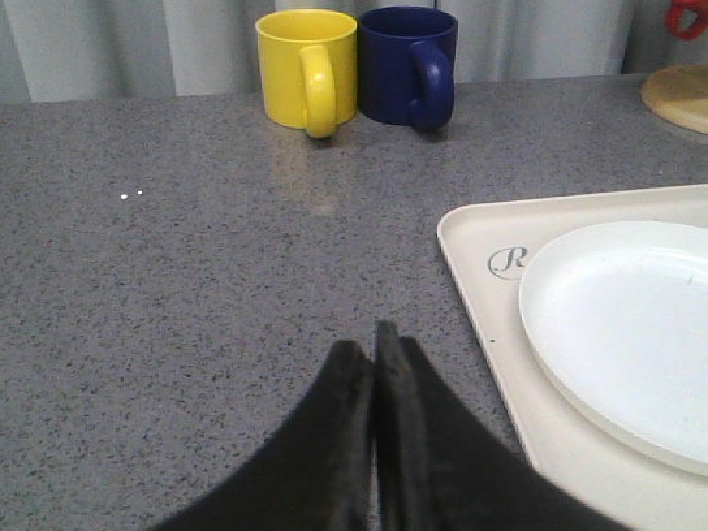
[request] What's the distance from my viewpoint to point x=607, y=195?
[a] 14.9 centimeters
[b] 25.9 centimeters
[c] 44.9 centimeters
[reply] [c] 44.9 centimeters
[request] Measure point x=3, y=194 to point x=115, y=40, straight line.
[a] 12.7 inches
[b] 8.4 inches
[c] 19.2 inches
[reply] [b] 8.4 inches
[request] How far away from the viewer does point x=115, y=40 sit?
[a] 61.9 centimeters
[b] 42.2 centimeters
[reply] [a] 61.9 centimeters
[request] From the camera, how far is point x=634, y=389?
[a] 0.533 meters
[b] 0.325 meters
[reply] [b] 0.325 meters
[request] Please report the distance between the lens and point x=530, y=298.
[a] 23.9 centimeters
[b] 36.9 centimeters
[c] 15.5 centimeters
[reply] [b] 36.9 centimeters
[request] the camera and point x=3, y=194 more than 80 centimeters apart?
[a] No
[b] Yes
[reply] [a] No
